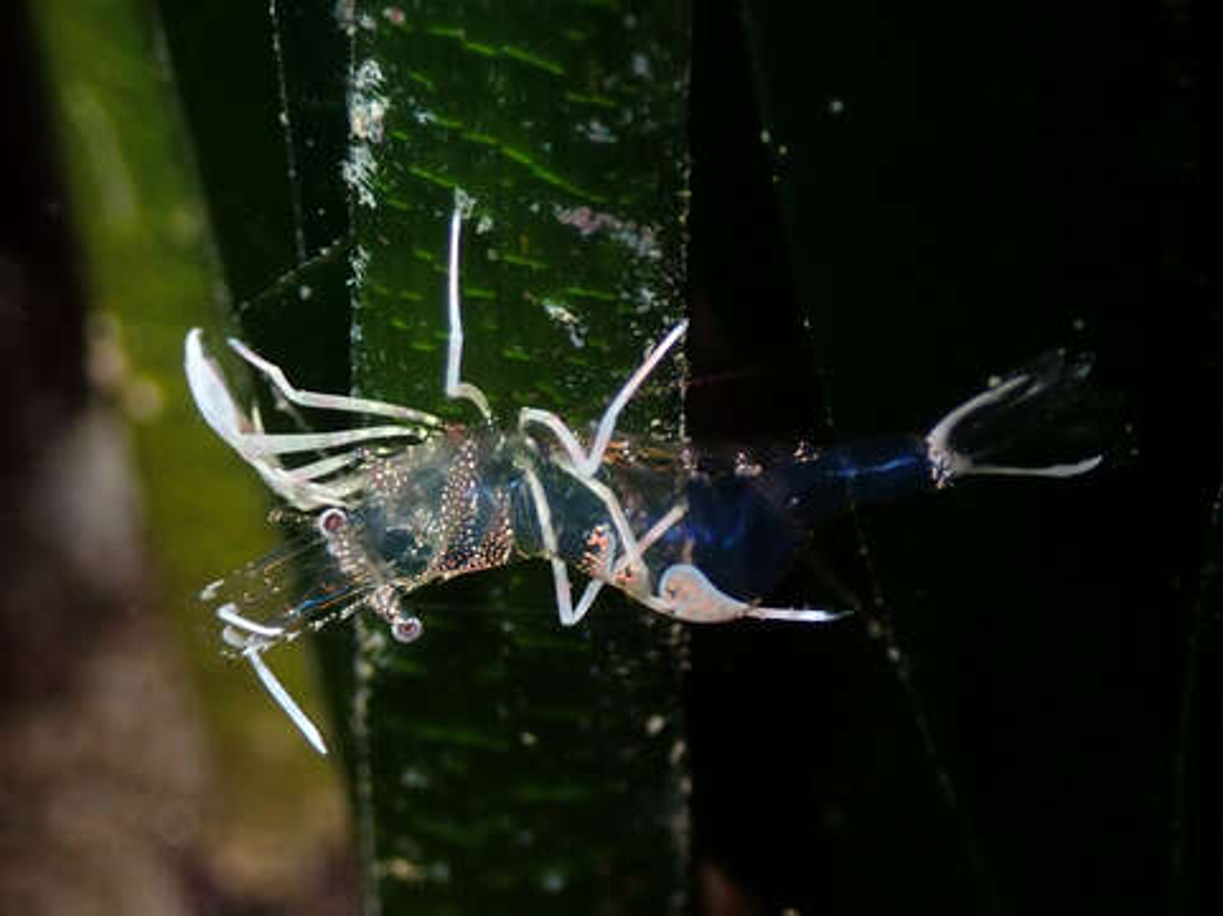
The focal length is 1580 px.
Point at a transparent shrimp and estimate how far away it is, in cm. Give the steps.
Location: (568, 499)
Endpoints: (209, 591), (1094, 461)
Apparent size = sqrt((1094 - 209)**2 + (591 - 461)**2) = 894 px
Actual size ~ 2.4 cm
Depth = focal length * actual size / apparent size = 1580 * 2.4 / 894 = 4.2 cm
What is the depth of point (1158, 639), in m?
0.046
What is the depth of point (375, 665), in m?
0.045
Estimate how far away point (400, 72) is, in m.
0.037
